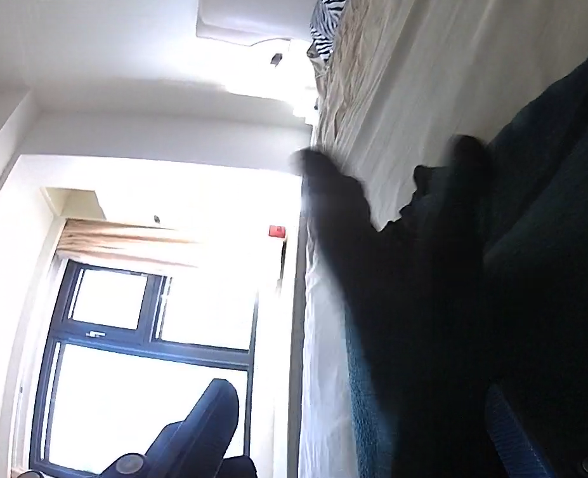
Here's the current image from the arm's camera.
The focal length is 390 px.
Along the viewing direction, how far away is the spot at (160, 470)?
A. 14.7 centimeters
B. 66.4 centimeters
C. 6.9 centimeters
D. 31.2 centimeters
C. 6.9 centimeters
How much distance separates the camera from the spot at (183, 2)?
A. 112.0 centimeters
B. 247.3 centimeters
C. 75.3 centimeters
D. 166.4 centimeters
D. 166.4 centimeters
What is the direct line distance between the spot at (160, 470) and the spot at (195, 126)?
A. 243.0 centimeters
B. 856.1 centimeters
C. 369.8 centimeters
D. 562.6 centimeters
A. 243.0 centimeters
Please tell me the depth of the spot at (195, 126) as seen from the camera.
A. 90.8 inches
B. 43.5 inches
A. 90.8 inches
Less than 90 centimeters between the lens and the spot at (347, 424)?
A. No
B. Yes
B. Yes
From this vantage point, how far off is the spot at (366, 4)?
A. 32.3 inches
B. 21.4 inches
A. 32.3 inches
